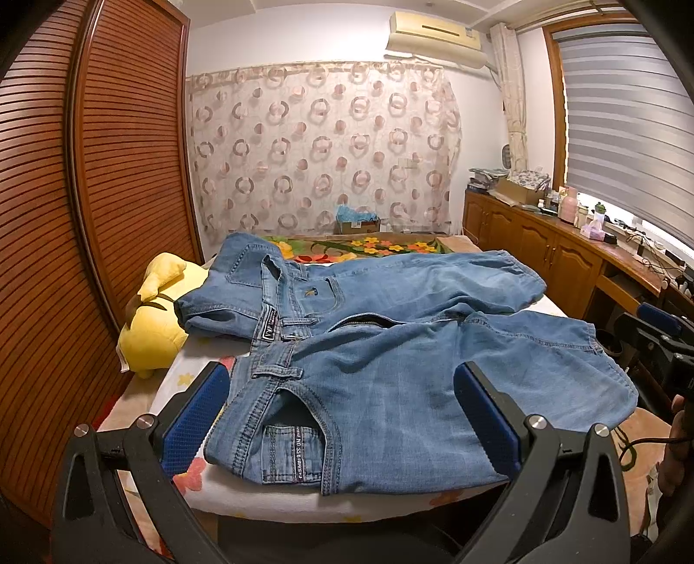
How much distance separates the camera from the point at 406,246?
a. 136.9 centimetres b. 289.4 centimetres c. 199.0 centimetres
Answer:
a. 136.9 centimetres
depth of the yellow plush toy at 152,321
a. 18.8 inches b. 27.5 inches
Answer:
a. 18.8 inches
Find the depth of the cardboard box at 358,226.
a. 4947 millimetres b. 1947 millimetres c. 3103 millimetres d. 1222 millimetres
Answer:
b. 1947 millimetres
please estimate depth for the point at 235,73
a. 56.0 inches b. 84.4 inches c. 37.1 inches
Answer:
a. 56.0 inches
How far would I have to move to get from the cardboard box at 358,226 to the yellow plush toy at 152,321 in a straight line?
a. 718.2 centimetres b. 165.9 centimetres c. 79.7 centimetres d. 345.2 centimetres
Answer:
b. 165.9 centimetres
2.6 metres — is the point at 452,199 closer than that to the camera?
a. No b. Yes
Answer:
b. Yes
